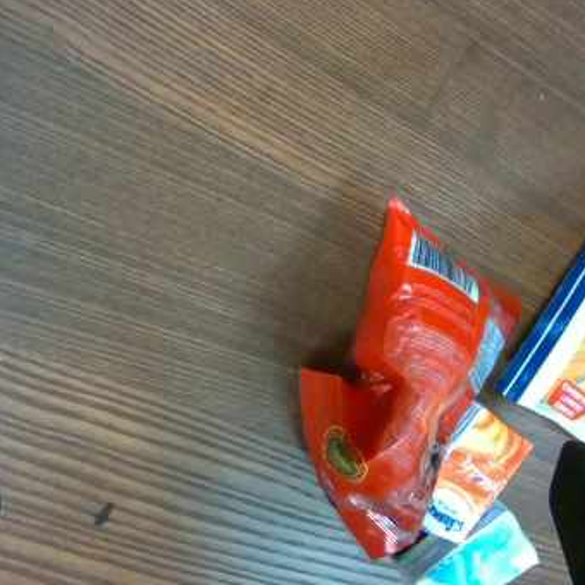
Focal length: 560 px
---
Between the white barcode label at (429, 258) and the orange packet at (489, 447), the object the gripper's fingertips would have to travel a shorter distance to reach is the white barcode label.
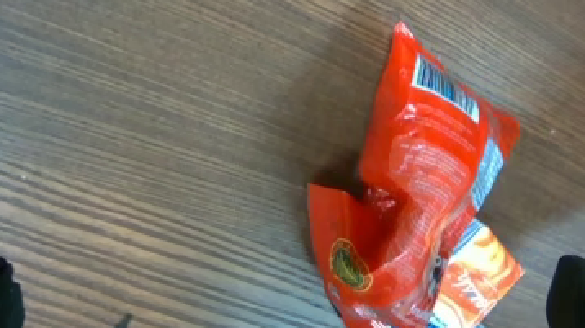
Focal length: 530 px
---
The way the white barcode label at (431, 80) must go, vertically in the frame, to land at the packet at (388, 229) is down.
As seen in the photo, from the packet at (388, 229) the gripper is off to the left.
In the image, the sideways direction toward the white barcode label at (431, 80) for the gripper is right.
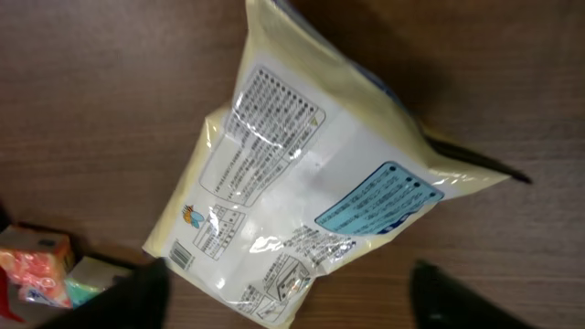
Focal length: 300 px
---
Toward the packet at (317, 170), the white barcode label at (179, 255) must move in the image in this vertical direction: up.
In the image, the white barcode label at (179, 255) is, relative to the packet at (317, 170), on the left.
